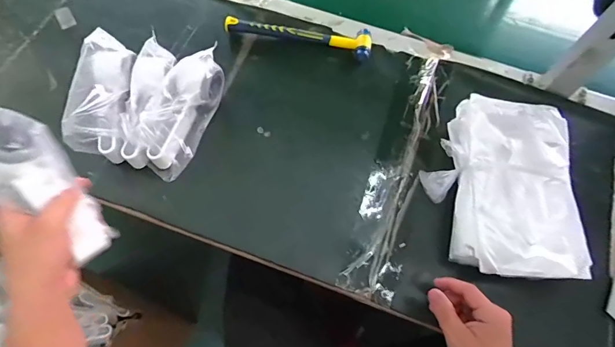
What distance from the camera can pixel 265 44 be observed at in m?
0.631

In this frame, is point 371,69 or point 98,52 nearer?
point 98,52

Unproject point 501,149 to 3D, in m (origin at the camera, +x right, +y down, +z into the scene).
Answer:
(0.257, -0.032, 0.497)

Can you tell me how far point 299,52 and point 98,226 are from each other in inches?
15.90

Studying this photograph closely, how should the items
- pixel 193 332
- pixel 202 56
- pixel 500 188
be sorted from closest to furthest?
pixel 500 188, pixel 202 56, pixel 193 332

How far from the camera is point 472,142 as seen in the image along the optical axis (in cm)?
50.9

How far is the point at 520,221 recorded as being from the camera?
46.6 cm

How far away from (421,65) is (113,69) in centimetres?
47.9

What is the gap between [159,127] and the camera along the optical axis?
50.1 centimetres

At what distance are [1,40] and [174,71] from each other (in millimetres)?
333

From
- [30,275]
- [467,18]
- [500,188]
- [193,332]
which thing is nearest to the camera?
[30,275]

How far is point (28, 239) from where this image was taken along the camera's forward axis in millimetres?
348

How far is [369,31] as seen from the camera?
639mm

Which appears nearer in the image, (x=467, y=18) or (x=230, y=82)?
(x=230, y=82)

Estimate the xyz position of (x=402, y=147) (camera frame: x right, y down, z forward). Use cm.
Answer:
(14.5, -4.0, 57.2)

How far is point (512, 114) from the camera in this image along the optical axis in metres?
0.518

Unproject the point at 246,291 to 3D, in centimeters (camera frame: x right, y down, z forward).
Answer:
(-10.8, 20.9, 66.9)

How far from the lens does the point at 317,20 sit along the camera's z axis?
0.660 meters

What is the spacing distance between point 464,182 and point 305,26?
37.3cm

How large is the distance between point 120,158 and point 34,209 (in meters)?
0.157

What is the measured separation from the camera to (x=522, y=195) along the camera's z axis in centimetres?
47.5

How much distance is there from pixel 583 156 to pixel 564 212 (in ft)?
0.443

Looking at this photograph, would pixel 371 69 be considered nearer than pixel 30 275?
No
